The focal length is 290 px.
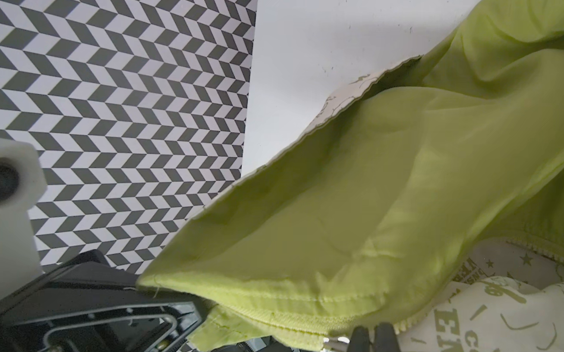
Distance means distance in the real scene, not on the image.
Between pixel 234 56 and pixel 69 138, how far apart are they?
0.999 feet

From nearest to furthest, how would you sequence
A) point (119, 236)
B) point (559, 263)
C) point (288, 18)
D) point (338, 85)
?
point (559, 263) < point (338, 85) < point (288, 18) < point (119, 236)

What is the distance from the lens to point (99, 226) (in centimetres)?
62.6

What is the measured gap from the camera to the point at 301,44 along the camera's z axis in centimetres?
45.4

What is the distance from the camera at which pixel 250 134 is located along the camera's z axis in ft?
1.989

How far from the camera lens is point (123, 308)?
0.172 meters

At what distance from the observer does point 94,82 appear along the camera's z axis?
0.553 m

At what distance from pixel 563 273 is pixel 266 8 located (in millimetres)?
563

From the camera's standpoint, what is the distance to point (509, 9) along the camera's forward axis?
0.549ft

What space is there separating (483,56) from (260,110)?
0.422m

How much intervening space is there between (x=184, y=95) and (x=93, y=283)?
48.4cm

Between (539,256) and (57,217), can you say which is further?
(57,217)

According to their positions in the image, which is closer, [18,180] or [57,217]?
[18,180]

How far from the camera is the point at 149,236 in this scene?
67.6 centimetres

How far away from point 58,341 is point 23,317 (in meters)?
0.019

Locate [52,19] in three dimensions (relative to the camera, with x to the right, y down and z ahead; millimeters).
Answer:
(-313, -210, 509)

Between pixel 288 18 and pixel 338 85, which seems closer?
pixel 338 85

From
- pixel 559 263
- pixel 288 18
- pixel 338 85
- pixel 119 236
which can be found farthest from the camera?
pixel 119 236

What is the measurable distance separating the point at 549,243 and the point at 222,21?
2.034ft

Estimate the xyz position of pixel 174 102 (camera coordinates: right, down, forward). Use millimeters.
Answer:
(-192, -130, 615)

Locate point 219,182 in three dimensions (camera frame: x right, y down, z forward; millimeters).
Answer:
(-130, 15, 712)

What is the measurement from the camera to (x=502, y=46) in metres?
0.177

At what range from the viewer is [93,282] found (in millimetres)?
186
